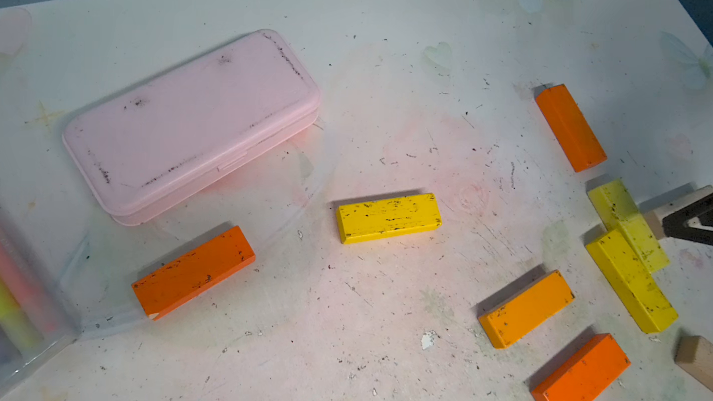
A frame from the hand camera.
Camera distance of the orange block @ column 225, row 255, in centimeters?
about 26.2 cm
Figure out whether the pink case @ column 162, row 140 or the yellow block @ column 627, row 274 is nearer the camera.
the pink case
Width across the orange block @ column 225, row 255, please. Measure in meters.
about 0.030 m
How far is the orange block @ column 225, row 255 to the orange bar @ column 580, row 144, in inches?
about 14.2 in
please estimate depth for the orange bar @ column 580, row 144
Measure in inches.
about 13.4 in
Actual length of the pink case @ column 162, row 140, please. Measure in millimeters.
about 193 mm
